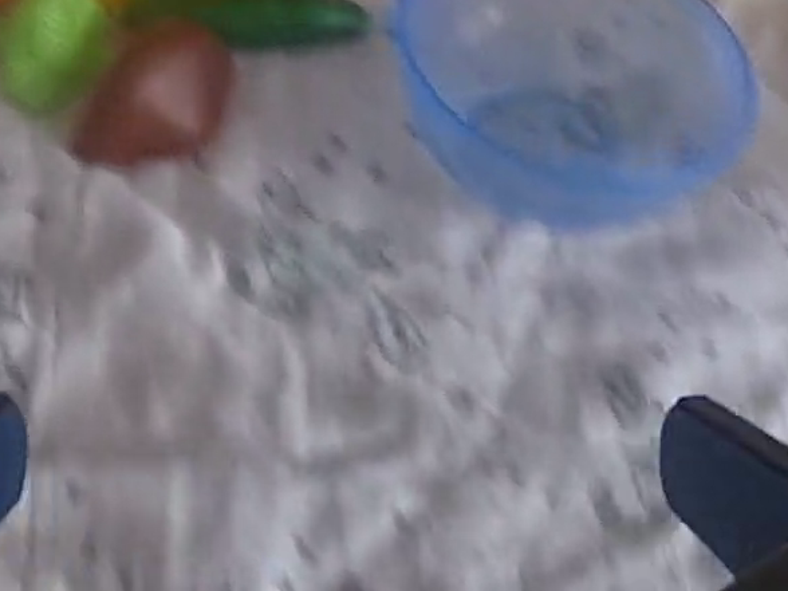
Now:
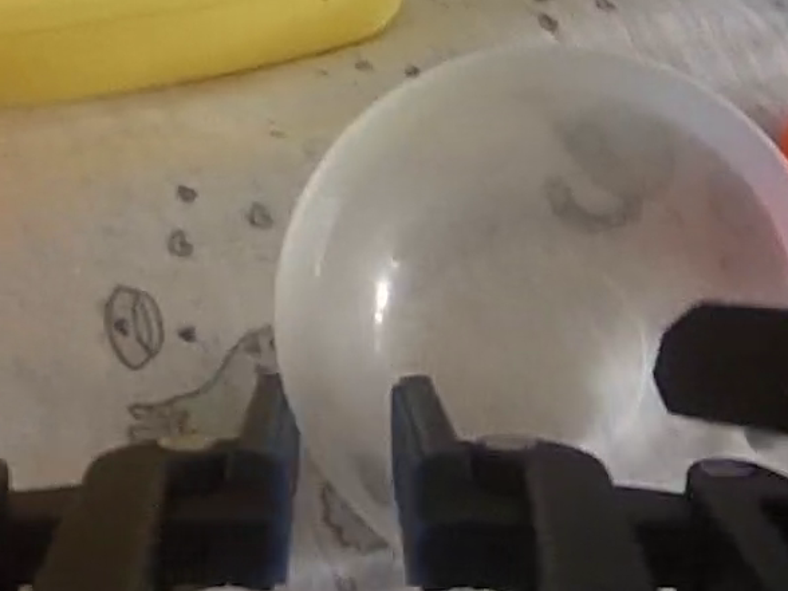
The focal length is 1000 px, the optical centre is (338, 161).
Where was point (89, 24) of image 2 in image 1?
out of view
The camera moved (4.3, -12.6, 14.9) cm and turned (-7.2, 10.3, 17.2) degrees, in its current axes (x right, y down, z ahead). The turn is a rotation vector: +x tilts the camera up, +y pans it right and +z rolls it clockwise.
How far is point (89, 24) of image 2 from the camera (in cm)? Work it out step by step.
In image 1: out of view, so can't triangulate
Depth by eye ≈ 19.5 cm
